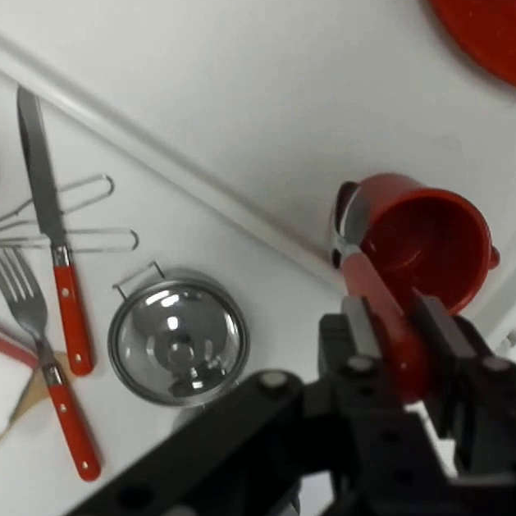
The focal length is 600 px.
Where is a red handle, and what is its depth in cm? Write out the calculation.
Position in the image: (71, 312)
Edge pixels: (66, 266), (83, 375)
Apparent span = sqrt((83 - 66)^2 + (375 - 266)^2) = 110 px
Physical span: about 8.1 cm
Distance = focal length * physical span / apparent span = 600 * 8.1 / 110 = 44.2 cm
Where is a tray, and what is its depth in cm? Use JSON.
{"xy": [276, 86], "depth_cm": 40.1}
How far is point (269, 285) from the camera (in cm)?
44.6
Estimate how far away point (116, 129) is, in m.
0.38
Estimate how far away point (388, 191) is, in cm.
37.7
